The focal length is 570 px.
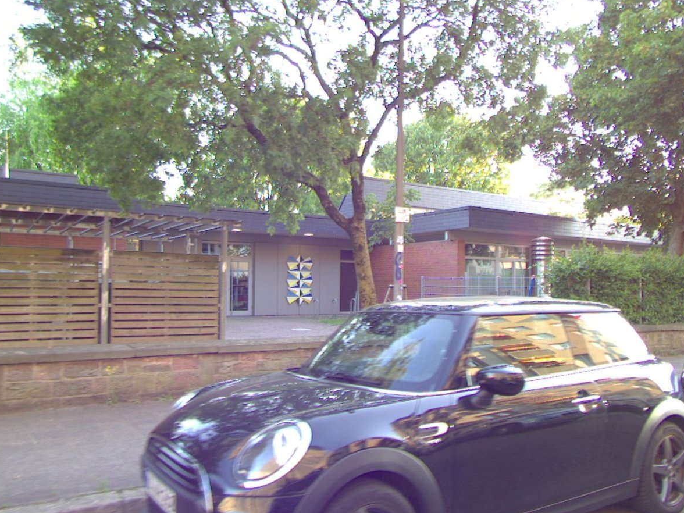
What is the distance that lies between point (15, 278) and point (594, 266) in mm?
11100

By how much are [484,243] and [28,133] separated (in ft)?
90.2

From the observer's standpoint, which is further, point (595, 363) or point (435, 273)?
point (435, 273)

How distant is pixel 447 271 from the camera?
20306 mm

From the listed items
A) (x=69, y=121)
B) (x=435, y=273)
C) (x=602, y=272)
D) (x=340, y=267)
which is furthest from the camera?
(x=340, y=267)

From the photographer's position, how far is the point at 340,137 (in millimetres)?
7228

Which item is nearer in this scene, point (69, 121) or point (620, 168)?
point (69, 121)

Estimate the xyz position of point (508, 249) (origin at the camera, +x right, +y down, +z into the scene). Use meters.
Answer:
(6.54, -0.24, 23.36)

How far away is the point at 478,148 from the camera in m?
10.3

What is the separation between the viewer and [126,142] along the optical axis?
751 cm

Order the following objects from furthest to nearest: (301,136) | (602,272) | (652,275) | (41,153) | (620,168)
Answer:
(41,153)
(620,168)
(652,275)
(602,272)
(301,136)

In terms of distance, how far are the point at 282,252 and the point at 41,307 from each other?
14499 mm

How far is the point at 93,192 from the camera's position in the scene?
1533 centimetres

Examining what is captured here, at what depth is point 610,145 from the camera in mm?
18842

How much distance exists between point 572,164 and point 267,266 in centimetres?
1101

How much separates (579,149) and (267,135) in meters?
14.7

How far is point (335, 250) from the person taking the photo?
23819mm

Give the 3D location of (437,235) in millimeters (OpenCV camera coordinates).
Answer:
(3388, -699, 21009)

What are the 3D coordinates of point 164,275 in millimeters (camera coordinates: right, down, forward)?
(-2923, 296, 9221)

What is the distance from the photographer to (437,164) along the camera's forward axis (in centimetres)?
6513

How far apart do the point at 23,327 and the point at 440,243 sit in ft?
49.5

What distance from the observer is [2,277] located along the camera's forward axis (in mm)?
7788
